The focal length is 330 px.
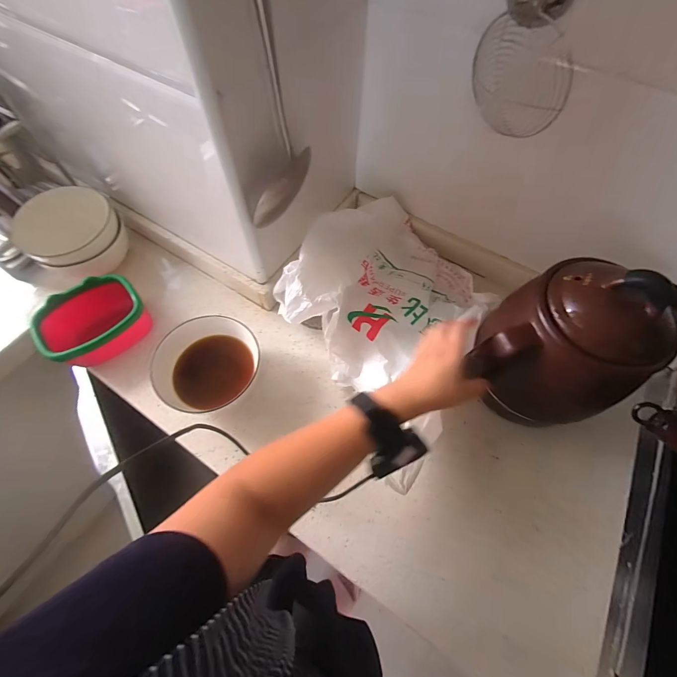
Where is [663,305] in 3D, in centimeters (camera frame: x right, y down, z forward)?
(33.7, -3.4, 34.1)

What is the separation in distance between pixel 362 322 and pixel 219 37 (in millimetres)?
398

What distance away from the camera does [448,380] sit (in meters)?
0.359

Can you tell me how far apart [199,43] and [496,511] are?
0.641 m

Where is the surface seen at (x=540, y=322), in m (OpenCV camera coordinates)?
(0.238, -0.019, 0.388)

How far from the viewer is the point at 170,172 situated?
90.6 centimetres

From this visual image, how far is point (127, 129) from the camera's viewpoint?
761 millimetres

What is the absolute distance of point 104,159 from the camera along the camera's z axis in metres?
0.744

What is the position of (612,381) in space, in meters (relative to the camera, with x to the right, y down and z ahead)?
(0.331, 0.053, 0.397)

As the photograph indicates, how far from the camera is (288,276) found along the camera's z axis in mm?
466

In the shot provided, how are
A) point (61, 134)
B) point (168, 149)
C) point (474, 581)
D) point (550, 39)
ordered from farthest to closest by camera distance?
point (168, 149)
point (61, 134)
point (474, 581)
point (550, 39)

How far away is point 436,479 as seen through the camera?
0.491m

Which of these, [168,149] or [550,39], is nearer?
[550,39]

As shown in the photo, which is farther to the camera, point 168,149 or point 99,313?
point 168,149

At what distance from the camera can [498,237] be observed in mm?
610

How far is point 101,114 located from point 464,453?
979 millimetres

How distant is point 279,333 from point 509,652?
540mm

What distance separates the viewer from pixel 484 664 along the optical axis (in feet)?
1.295

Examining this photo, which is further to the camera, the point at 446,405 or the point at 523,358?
the point at 523,358

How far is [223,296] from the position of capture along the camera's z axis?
25.11 inches

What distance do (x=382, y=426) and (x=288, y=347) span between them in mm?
286

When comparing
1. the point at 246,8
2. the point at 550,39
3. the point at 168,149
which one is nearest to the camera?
the point at 246,8

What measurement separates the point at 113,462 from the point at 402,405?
0.498m
